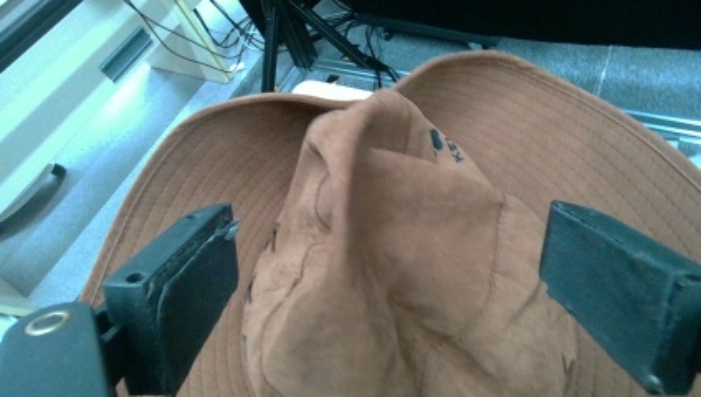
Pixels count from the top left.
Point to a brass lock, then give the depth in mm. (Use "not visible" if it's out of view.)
not visible
